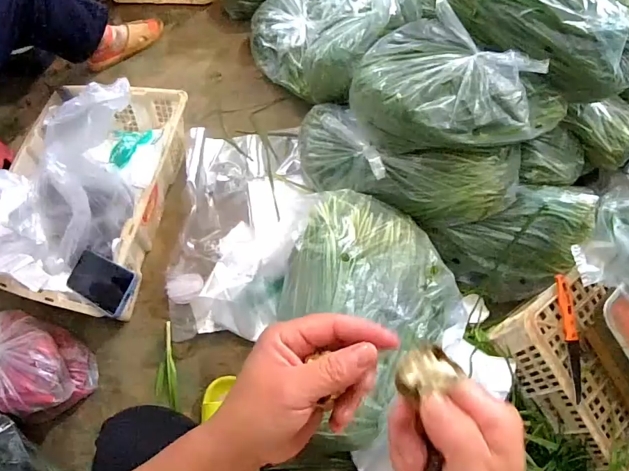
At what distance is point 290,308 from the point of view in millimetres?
685

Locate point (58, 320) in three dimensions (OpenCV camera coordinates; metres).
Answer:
(-0.485, 0.157, 0.690)

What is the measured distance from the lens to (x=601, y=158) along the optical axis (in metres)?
0.816

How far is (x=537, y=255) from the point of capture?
745mm

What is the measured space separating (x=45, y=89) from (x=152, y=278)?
0.742 metres

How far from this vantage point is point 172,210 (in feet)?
2.781

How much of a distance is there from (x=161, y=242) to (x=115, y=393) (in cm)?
30.6

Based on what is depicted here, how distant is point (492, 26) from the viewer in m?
0.630

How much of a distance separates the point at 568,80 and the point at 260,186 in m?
0.632

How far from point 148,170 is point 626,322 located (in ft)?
2.736

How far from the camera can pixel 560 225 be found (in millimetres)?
727

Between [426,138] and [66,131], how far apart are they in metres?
0.569

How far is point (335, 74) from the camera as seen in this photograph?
78.2 cm

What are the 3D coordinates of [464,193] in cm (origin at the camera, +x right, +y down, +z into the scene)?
(25.5, -7.3, 69.7)

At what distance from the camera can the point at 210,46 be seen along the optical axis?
1085mm

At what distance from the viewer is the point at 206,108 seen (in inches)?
38.69

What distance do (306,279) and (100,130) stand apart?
435 millimetres

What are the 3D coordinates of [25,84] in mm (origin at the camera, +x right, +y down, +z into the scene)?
(-847, -443, 980)
